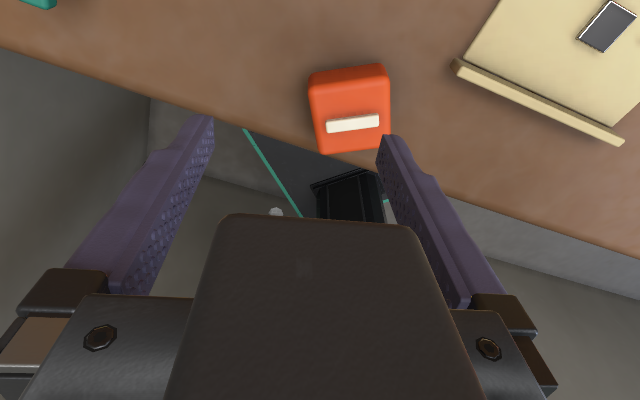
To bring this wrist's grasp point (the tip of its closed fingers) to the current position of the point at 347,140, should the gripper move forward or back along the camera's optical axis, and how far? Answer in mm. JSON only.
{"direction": "forward", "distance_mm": 99}

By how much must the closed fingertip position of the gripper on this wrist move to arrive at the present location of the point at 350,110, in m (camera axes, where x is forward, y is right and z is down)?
(0.082, 0.033, -0.037)

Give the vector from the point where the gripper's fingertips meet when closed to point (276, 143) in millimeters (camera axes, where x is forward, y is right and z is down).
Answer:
(789, -114, -132)

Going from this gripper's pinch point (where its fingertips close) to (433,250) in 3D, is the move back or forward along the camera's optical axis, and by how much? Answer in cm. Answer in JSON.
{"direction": "back", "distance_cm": 6.4}

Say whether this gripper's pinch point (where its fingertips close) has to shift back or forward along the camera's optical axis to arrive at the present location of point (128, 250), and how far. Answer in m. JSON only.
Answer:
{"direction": "back", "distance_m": 0.082}

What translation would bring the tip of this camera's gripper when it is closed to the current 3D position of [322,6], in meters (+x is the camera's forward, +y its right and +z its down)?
(0.067, 0.012, -0.105)

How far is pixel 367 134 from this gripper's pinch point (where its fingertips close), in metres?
0.109

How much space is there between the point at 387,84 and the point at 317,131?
0.062m

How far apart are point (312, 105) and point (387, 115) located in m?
0.057

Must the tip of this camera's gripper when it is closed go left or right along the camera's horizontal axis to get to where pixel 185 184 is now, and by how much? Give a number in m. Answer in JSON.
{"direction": "left", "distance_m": 0.037}

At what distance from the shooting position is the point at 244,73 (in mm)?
263

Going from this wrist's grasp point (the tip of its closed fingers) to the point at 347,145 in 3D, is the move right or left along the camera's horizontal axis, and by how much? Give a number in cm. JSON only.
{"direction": "right", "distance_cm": 3.3}

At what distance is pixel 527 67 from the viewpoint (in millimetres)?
257

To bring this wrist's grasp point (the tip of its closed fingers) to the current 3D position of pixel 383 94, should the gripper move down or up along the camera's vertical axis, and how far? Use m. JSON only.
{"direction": "up", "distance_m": 0.046}

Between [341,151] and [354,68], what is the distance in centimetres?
6.3

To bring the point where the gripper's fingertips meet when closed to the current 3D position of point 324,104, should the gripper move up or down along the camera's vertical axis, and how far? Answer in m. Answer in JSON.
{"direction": "up", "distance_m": 0.040}

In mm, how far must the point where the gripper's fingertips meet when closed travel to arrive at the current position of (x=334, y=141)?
103

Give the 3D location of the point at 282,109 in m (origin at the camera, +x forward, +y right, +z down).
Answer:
(0.283, -0.032, -0.077)

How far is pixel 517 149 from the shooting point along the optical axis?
312 millimetres

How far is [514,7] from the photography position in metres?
0.230
